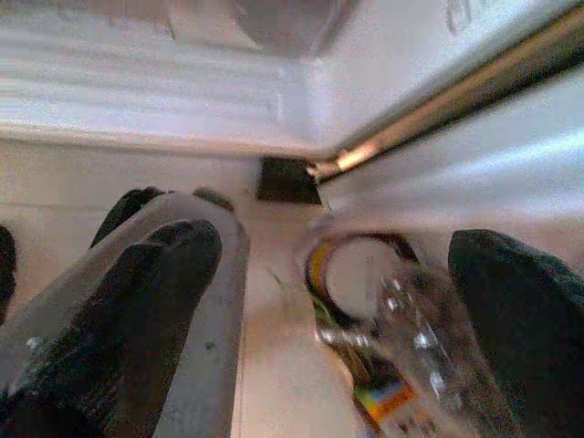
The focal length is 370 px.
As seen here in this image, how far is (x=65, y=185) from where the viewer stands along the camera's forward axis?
1.785 feet

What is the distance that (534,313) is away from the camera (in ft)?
0.233

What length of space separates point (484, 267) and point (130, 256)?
0.078m

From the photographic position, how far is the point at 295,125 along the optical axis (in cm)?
51.4

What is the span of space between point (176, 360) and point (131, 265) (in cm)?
3.0

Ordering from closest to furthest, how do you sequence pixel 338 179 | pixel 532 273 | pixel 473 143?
pixel 532 273 < pixel 473 143 < pixel 338 179

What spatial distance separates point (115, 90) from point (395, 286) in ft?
1.362

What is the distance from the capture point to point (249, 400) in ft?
2.020

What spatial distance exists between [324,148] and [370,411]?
313 millimetres

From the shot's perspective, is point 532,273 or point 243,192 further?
point 243,192

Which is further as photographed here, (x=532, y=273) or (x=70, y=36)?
(x=70, y=36)

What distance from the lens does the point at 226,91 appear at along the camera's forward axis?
50.1cm

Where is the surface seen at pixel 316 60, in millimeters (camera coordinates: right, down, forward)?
(33, -213, 511)

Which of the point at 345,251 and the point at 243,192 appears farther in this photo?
the point at 243,192

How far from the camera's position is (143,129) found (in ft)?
1.507

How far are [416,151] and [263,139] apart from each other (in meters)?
0.269

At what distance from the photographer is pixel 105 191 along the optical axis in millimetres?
553

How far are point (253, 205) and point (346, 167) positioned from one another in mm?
209

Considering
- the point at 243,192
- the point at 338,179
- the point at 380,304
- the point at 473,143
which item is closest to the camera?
the point at 473,143

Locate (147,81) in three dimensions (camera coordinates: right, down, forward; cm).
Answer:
(-18.8, -17.2, 47.9)

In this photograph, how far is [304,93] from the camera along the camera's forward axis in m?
0.519

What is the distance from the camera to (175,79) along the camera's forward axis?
19.15 inches

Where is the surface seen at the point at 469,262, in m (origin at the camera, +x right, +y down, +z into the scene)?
(0.045, 0.012, 0.094)
